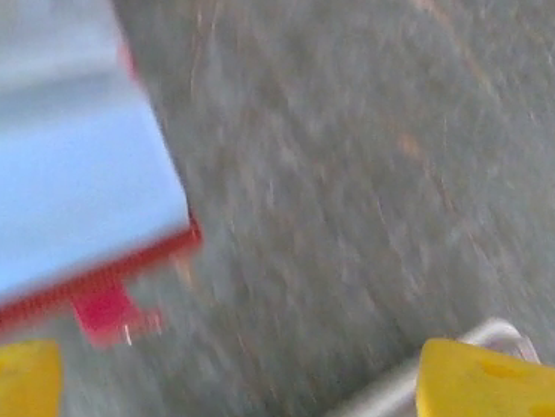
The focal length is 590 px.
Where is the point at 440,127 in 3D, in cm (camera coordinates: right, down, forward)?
(10.5, -5.2, 38.0)

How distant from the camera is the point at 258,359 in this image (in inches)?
10.85

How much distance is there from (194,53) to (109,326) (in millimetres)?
137

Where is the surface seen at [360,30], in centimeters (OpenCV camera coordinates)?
(5.1, -11.0, 35.6)

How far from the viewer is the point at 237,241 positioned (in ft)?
0.921

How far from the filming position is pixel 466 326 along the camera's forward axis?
1.168 ft

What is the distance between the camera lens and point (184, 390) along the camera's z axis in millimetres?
253

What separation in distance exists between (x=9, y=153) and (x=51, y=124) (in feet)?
0.067

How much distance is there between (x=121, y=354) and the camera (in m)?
0.241

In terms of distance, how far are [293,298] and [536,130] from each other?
0.256 metres

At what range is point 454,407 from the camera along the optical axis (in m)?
0.084

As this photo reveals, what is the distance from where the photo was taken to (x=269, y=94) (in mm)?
308

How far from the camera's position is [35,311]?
0.715 ft

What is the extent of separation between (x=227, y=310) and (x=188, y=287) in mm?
22

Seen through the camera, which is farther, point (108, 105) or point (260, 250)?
point (260, 250)

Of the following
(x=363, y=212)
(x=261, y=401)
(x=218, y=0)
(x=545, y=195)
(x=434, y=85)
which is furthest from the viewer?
(x=545, y=195)

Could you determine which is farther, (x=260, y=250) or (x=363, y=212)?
(x=363, y=212)

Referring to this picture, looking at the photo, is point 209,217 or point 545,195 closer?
point 209,217

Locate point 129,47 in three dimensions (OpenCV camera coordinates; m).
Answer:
(-0.070, -0.076, 0.266)

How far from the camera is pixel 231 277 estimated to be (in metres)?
0.276

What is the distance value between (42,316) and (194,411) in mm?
76

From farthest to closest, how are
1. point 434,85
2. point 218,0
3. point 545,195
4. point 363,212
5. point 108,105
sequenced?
point 545,195, point 434,85, point 363,212, point 218,0, point 108,105

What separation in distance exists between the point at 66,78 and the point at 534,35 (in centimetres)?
38.5
